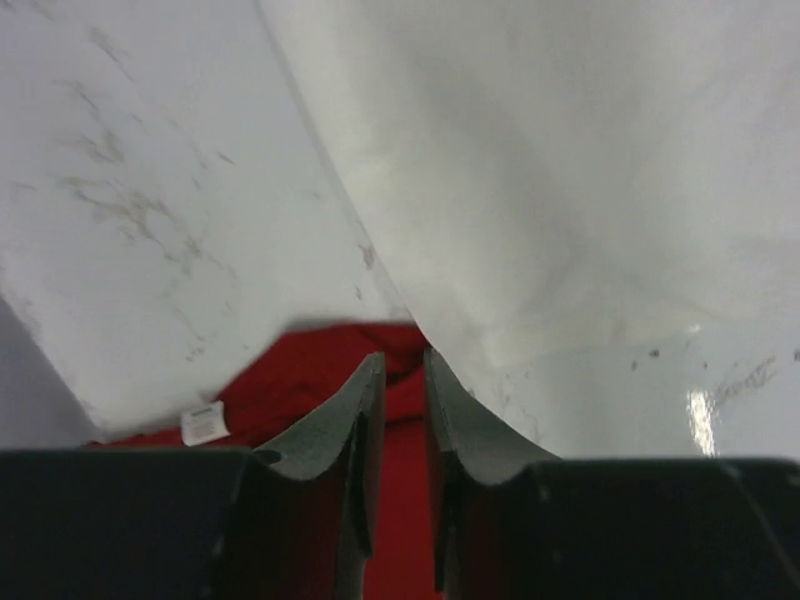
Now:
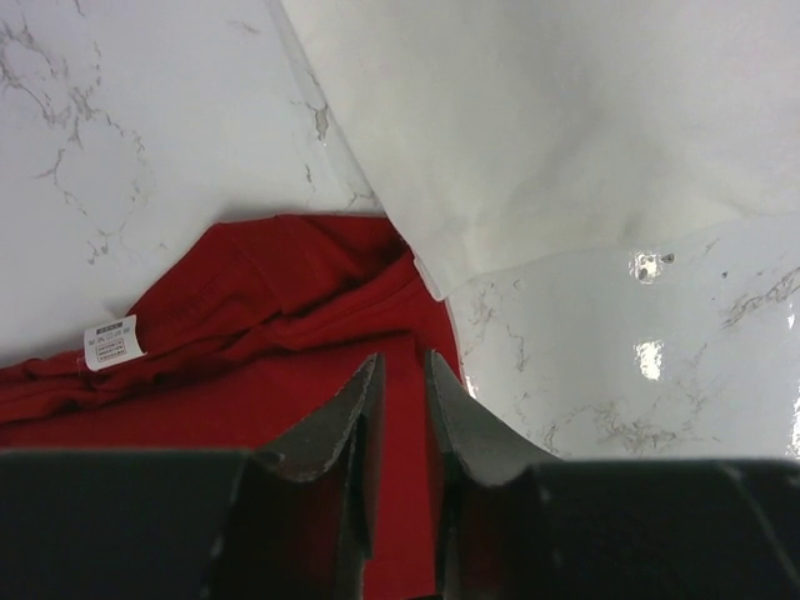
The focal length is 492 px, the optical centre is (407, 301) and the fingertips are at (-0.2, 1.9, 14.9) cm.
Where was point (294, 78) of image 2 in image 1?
[348, 227]
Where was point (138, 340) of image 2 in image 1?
[224, 422]
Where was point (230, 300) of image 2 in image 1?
[296, 390]
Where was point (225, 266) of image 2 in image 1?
[293, 364]
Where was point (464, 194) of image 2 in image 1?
[480, 307]
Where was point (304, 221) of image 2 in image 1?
[355, 330]
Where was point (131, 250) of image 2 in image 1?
[221, 351]
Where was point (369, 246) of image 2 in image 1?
[405, 349]
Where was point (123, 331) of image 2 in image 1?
[212, 415]
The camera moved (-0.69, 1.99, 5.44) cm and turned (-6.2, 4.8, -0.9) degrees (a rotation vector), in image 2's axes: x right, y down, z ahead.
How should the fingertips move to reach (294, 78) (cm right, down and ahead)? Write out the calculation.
In image 1: (348, 227)
Lens distortion: small
Corrected for the turn = (348, 227) rotated by (6.2, -4.8, 0.9) degrees = (305, 169)
Disparity in y = 169 − 78 = 91 px
Pixels from centre = 169 − 301 = -132 px
Depth = (focal length × move down − pixels from centre × move ahead) / disparity = (492 × 1.99 − (-132) × 5.44) / 91 = (979.08 − (-718.08)) / 91 = 1697.16 / 91 = 18.7 cm
Right of the camera = (x − centre x) × depth / focal length = (294 − 407) × 18.7 / 492 = -4.3 cm
Down from the camera = (y − centre y) × depth / focal length = (78 − 301) × 18.7 / 492 = -8.5 cm
Offset = (right, down, depth) − fingertips = (-4.3, -8.5, 18.7) − (-0.2, 1.9, 14.9) = (-4.1, -10.4, 3.8) cm
Would closing now pinch that exact spot? no
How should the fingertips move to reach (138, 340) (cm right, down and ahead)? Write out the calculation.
In image 1: (224, 422)
Lens distortion: small
Corrected for the turn = (224, 422) rotated by (6.2, -4.8, 0.9) degrees = (178, 367)
Disparity in x = 178 − 138 = 40 px
Pixels from centre = 178 − 407 = -229 px
Depth = (focal length × move right − pixels from centre × move ahead) / disparity = (492 × (-0.69) − (-229) × 5.44) / 40 = (-339.48 − (-1245.76)) / 40 = 906.28 / 40 = 22.7 cm
Right of the camera = (x − centre x) × depth / focal length = (138 − 407) × 22.7 / 492 = -12.4 cm
Down from the camera = (y − centre y) × depth / focal length = (340 − 301) × 22.7 / 492 = 1.8 cm
Offset = (right, down, depth) − fingertips = (-12.4, 1.8, 22.7) − (-0.2, 1.9, 14.9) = (-12.2, -0.1, 7.8) cm
Would closing now pinch that exact spot? no
